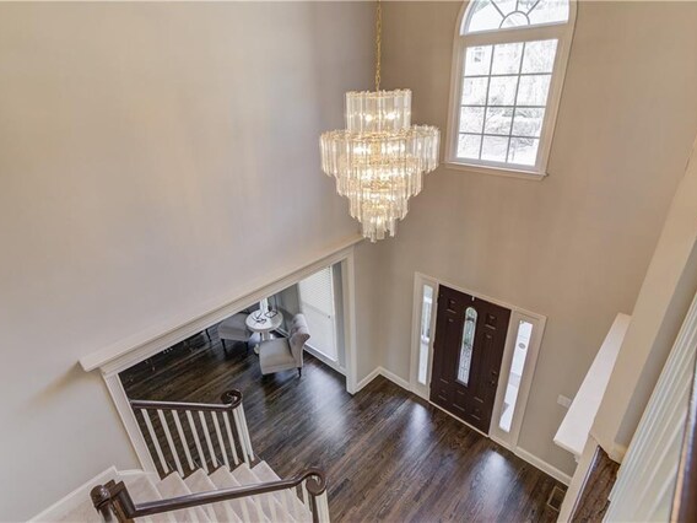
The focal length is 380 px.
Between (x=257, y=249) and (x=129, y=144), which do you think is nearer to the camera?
(x=129, y=144)

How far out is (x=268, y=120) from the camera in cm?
344

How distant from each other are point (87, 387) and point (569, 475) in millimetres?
5023

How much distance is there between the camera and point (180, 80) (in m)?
2.77

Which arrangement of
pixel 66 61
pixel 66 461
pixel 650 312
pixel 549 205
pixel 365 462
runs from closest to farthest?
pixel 650 312 < pixel 66 61 < pixel 66 461 < pixel 549 205 < pixel 365 462

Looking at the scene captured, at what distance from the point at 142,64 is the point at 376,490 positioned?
4830mm

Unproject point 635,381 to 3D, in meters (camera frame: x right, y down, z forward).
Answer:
(1.27, 0.53, 1.69)

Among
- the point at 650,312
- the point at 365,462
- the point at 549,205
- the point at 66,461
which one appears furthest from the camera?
the point at 365,462

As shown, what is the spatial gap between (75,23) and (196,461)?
4887mm

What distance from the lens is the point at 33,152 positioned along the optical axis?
7.46 feet

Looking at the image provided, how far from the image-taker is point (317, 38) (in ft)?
11.8

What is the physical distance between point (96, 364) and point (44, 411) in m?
0.48

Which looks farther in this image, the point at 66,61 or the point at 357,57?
the point at 357,57

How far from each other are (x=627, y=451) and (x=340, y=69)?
12.6 ft

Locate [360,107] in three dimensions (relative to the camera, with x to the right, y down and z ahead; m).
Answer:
(0.07, -0.99, 2.42)

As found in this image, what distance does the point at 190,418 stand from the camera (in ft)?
11.0

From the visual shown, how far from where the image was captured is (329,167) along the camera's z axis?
2617 millimetres

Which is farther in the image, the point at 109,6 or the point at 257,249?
the point at 257,249

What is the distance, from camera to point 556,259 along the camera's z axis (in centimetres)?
373

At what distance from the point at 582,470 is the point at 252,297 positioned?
2951mm

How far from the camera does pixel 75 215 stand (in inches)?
99.4

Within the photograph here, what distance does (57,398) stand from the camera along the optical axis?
275 cm

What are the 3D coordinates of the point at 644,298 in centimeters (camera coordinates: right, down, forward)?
(126, 16, 162)
